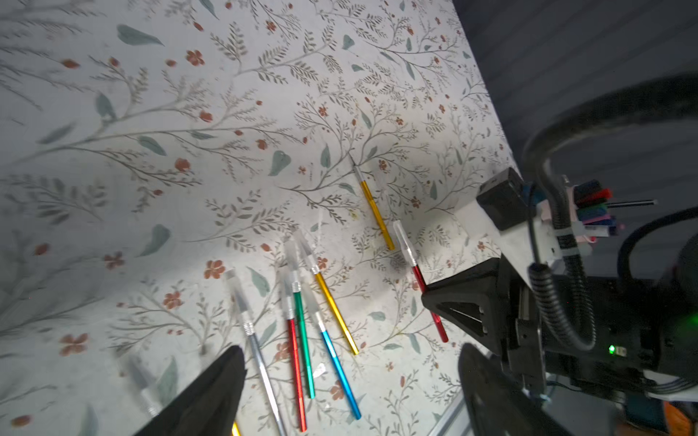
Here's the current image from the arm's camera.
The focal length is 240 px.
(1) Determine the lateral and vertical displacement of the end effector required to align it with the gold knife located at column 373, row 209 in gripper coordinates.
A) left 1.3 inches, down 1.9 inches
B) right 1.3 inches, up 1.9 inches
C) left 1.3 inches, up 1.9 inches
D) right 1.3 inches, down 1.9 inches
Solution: D
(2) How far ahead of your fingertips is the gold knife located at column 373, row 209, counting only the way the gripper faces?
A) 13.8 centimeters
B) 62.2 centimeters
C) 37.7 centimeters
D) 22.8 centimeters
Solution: D
